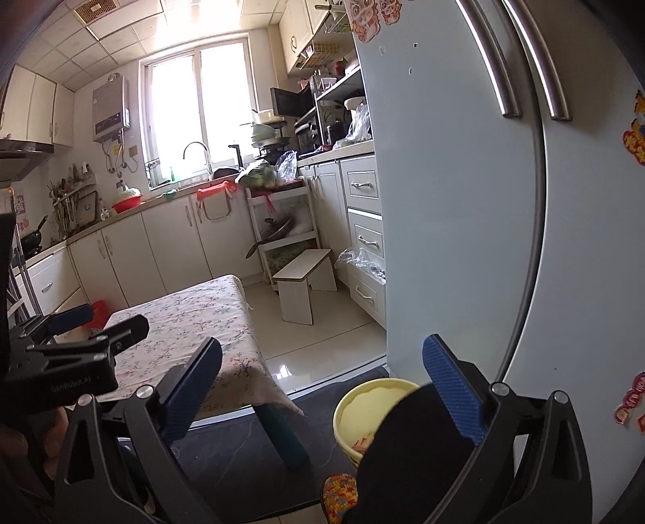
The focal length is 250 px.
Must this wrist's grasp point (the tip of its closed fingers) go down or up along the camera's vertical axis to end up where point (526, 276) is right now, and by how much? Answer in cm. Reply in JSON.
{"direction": "up", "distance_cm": 2.9}

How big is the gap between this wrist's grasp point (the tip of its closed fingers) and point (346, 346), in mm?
940

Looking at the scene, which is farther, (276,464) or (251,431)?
(251,431)

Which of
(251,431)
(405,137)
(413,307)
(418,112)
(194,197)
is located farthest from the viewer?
(194,197)

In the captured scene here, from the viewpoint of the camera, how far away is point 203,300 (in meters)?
0.649

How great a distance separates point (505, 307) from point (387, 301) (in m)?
0.382

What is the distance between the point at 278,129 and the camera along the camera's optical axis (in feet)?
5.629

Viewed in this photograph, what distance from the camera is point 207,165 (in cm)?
174.6

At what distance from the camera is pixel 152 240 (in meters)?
1.365

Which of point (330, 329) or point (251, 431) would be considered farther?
point (330, 329)

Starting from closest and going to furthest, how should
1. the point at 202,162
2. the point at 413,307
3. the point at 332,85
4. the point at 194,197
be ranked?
the point at 413,307
the point at 332,85
the point at 194,197
the point at 202,162

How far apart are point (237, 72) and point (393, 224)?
2.218m

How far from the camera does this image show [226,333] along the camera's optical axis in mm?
480

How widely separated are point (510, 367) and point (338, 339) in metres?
0.835

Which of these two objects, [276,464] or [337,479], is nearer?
[337,479]

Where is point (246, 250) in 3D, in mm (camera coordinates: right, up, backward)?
(-522, 138, -1628)

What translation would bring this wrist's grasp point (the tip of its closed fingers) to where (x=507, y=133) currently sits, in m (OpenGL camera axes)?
(0.213, 0.196, -0.065)

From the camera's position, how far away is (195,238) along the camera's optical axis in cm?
147.4

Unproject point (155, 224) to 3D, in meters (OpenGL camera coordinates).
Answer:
(-1.104, 0.300, -1.341)

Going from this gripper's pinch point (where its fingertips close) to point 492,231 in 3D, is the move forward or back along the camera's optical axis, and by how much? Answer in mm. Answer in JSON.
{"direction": "forward", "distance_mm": 151}

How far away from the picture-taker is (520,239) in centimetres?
23.2

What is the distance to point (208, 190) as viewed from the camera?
1.299m

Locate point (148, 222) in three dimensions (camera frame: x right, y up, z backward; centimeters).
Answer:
(-115.0, 31.7, -131.6)

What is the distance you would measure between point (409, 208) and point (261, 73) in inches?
84.32

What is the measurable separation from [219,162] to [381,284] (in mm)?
1716

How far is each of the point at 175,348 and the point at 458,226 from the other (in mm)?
596

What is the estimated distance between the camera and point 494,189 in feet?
0.829
